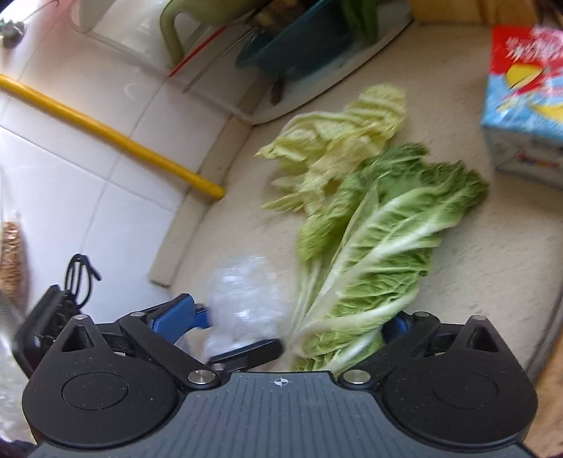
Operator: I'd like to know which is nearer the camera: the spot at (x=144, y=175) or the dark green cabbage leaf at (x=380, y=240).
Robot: The dark green cabbage leaf at (x=380, y=240)
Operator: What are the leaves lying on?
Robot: A beige countertop.
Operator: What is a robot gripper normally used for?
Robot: It is used to grasp and move objects.
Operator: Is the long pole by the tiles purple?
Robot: No, it's yellow.
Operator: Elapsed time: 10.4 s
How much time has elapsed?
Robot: 10.4 s
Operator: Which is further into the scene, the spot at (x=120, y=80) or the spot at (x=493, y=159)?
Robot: The spot at (x=120, y=80)
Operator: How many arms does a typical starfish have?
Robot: Five.
